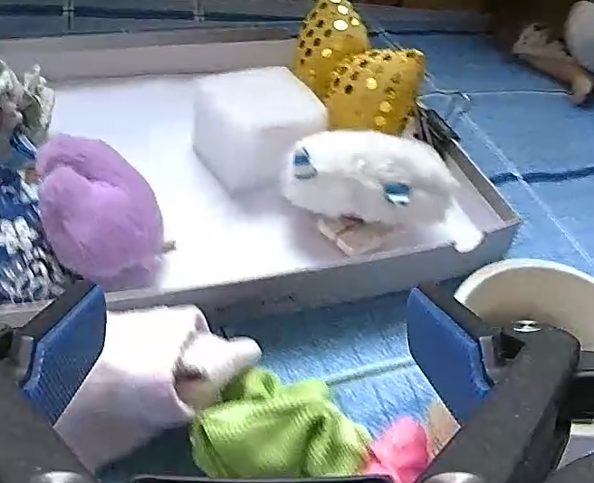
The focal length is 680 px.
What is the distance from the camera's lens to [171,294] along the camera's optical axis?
27.8cm

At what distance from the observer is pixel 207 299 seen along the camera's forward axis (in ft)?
0.945

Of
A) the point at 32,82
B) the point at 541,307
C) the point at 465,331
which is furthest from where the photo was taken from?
the point at 32,82

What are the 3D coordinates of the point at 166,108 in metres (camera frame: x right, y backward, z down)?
(-0.086, -0.432, -0.086)

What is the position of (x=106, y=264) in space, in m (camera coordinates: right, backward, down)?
(-0.082, -0.287, 0.011)

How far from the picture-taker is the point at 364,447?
8.20 inches

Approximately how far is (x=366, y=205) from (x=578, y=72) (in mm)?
336

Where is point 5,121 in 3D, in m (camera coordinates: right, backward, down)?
(-0.153, -0.330, -0.060)

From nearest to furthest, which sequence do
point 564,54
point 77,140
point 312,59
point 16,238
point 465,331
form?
point 465,331
point 16,238
point 77,140
point 312,59
point 564,54

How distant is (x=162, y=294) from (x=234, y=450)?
3.49 inches

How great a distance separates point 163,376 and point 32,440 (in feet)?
0.459

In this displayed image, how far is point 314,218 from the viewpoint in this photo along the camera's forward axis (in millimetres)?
374

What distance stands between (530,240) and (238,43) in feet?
0.805

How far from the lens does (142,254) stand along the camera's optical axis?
302mm

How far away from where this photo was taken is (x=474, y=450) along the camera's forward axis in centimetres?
7.3

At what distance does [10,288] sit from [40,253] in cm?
2.2

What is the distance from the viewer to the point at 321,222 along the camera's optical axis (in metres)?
0.355

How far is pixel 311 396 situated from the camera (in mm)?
213

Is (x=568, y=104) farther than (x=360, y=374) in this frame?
Yes

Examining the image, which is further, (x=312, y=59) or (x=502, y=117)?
(x=502, y=117)

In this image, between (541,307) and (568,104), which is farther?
(568,104)

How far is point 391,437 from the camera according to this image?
0.210 metres

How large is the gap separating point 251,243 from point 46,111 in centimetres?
14.0
